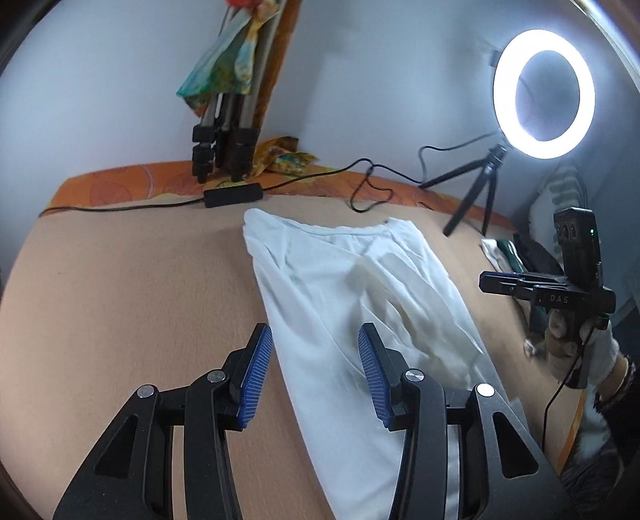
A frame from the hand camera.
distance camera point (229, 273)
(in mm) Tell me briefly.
In camera coordinates, point (229, 273) has a depth of 204 mm.
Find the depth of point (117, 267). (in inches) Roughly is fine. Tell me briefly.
The camera sees point (117, 267) at a depth of 7 in.
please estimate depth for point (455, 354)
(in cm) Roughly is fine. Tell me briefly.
The camera sees point (455, 354) at a depth of 18 cm.
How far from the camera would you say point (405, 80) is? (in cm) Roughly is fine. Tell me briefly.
The camera is separated from point (405, 80) by 28 cm.
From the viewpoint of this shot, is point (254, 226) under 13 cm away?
no
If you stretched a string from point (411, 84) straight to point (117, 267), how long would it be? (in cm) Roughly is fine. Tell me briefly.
The direct distance between point (411, 84) and point (117, 267) works out to 44 cm.
